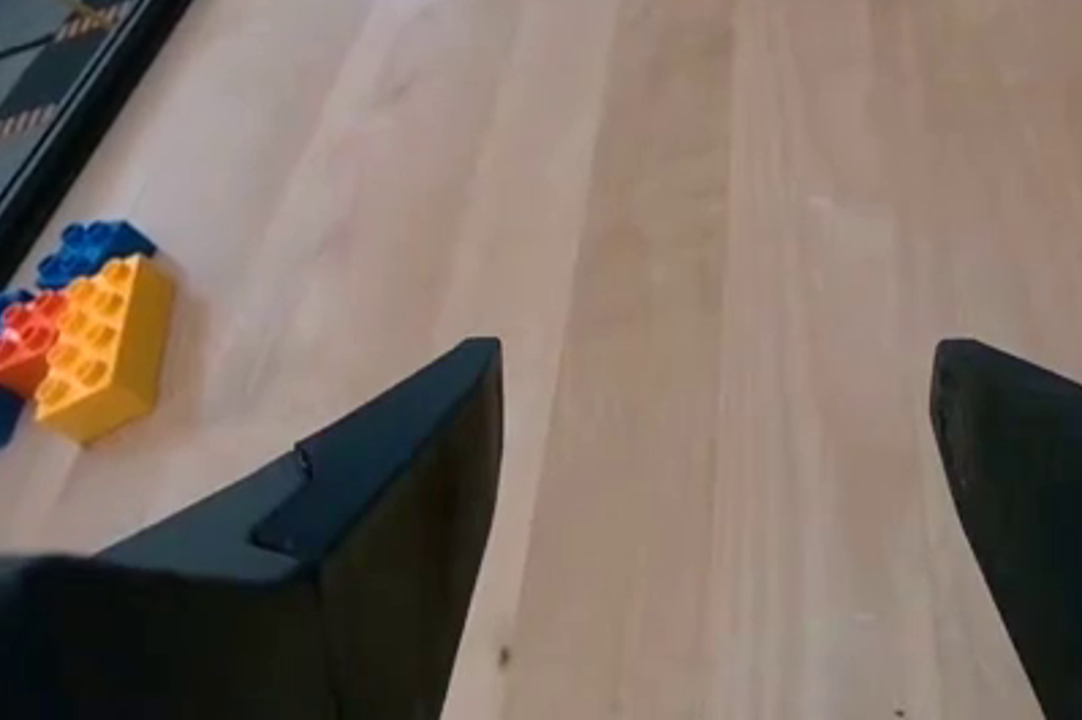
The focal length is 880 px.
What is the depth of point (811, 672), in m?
0.17
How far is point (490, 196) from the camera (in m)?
0.30
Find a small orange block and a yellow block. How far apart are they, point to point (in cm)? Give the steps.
Small orange block: pixel (25, 338), depth ≈ 32.9 cm
Yellow block: pixel (104, 357), depth ≈ 30.2 cm
Difference across the image ≈ 4.7 cm
Depth difference = 32.9 - 30.2 = 2.7 cm
Total distance = √(difference across the image² + depth difference²) = √(4.7² + 2.7²) = 5.4 cm
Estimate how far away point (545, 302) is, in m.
0.26
